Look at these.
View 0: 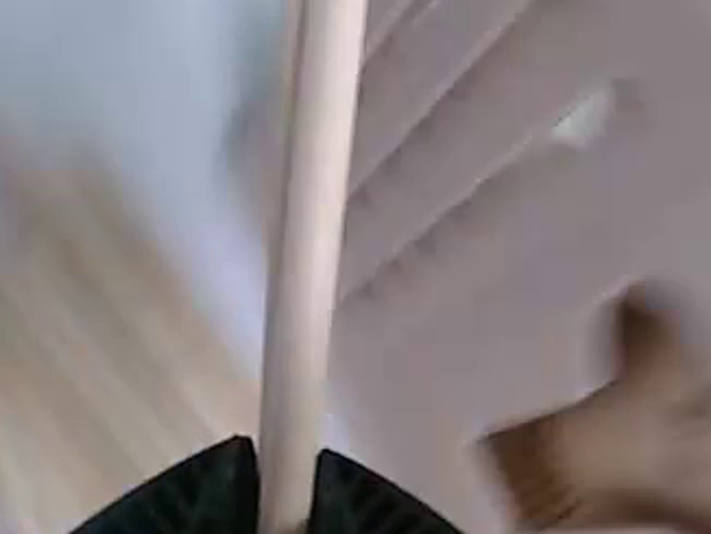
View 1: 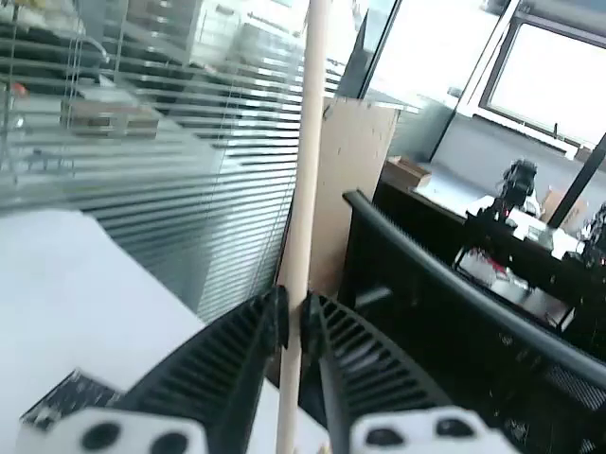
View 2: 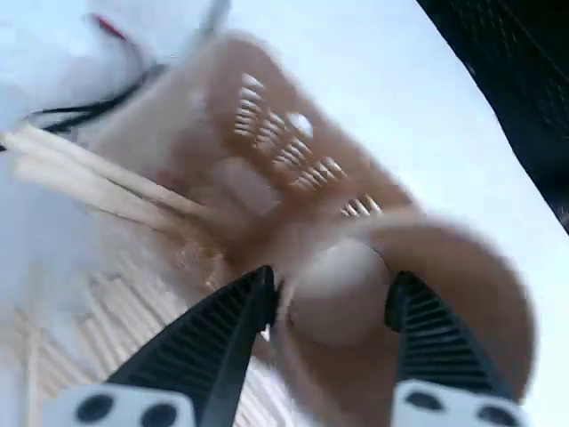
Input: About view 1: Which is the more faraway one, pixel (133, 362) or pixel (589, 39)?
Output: pixel (589, 39)
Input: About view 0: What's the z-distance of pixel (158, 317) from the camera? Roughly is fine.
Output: approximately 9 inches
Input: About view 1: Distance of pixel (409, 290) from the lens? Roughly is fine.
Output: approximately 23 inches
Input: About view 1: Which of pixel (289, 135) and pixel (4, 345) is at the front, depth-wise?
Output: pixel (4, 345)
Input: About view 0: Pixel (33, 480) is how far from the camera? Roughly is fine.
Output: approximately 8 inches
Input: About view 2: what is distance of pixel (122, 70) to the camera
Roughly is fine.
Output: approximately 11 inches
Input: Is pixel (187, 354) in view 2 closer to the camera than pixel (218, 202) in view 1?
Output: yes
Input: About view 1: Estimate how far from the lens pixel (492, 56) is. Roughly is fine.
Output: approximately 77 inches
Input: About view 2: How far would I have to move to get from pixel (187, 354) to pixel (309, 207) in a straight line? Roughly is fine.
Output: approximately 8 inches
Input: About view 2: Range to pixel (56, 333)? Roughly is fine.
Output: approximately 9 inches
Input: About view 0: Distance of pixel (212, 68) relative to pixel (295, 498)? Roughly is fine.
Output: approximately 6 inches
